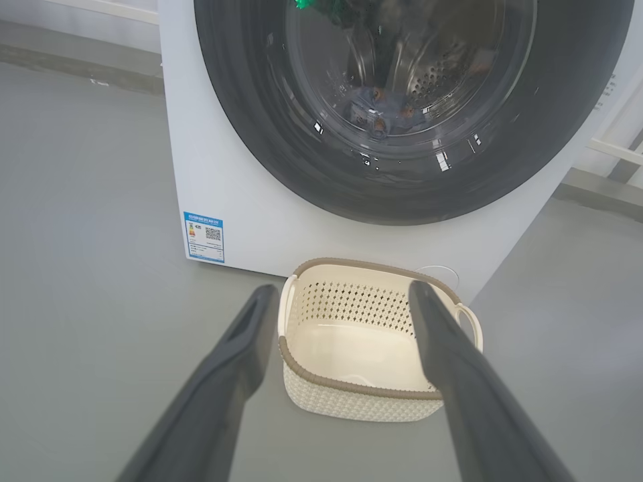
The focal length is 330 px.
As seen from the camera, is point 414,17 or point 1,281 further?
point 1,281

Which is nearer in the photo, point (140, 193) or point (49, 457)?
point (49, 457)

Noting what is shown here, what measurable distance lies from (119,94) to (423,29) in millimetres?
1061

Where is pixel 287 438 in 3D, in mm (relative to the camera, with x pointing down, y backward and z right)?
(258, -433, -43)

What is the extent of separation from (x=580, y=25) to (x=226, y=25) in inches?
14.33

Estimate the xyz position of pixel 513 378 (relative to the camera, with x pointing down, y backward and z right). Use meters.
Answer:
(0.244, -0.546, 0.337)

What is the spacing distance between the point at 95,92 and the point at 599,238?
5.520 ft

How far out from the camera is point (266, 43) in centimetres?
36.6

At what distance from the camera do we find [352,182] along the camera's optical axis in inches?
17.13

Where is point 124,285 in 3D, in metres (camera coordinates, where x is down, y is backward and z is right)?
(0.074, -0.566, -0.324)

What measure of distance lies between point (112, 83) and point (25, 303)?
0.870 meters

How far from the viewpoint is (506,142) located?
0.385 metres

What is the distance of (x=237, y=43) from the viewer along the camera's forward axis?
13.66 inches

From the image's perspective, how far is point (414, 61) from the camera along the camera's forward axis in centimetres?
39.8

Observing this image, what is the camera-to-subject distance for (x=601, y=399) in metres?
0.542

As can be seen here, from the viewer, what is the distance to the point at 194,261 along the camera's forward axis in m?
0.629

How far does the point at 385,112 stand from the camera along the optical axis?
0.444m

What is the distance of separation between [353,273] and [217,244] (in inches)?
9.41

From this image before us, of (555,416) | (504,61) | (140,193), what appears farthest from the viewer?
(140,193)

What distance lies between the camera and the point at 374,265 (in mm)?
521

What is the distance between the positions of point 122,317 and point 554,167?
2.210 ft

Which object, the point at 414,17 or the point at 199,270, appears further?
the point at 199,270

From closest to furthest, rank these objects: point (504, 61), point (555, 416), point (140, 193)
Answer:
point (504, 61) < point (555, 416) < point (140, 193)
